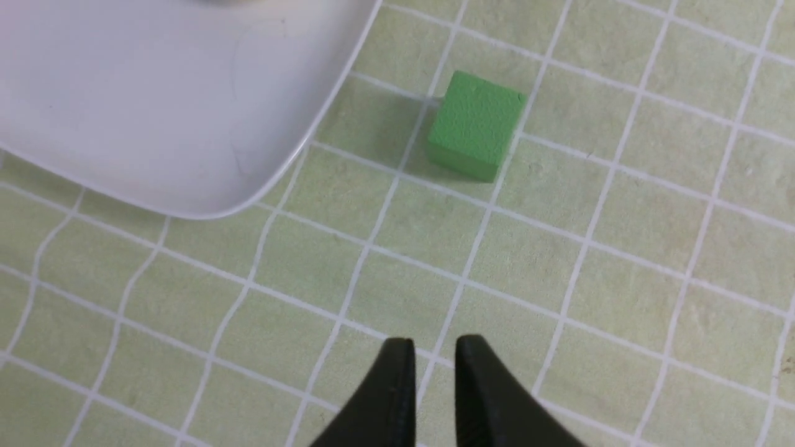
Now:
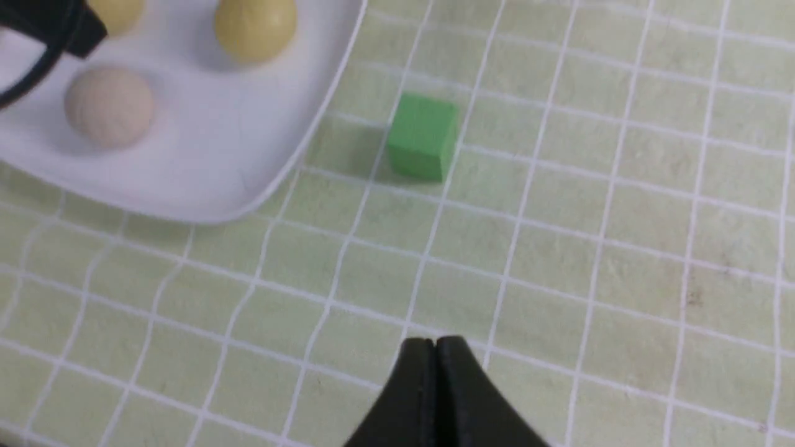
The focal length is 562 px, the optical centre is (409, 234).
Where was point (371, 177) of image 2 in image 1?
[401, 166]
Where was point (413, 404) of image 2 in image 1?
on the gripper
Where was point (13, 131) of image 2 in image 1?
out of view
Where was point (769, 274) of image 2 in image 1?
out of view
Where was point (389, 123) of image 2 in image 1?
[429, 95]
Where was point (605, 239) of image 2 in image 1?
[692, 279]
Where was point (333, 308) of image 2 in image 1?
[343, 327]
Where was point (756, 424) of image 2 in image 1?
out of view
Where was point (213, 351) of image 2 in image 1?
[193, 371]
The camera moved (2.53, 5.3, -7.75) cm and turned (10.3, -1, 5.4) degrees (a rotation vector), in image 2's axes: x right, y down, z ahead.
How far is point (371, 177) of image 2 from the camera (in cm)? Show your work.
Match in image 1: (401, 166)
Lens distortion: small
Corrected for the turn = (401, 166) rotated by (-10.3, 1, -5.4) degrees = (409, 268)
Parallax in y = 268 − 177 = 91 px
Pixels from centre = 268 − 234 = 34 px
Depth = (focal length × move down − pixels from centre × move ahead) ÷ parallax = (562 × 5.3 − 34 × (-7.75)) ÷ 91 = (2978.6 − (-263.5)) ÷ 91 = 3242.1 ÷ 91 = 35.6 cm
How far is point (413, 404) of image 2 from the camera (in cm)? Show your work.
Match in image 1: it moves with the camera, so can't triangulate
Depth by eye ≈ 8.7 cm
